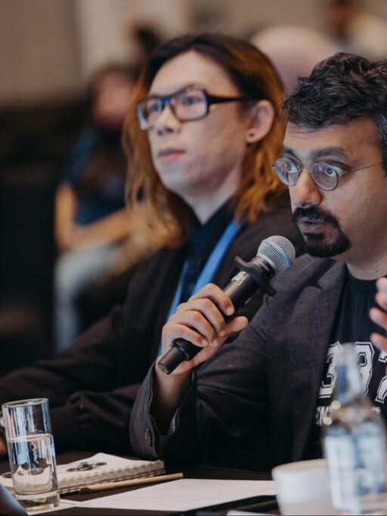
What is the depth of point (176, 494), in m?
4.15
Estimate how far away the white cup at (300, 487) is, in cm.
391.5
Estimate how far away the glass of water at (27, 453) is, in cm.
416.4
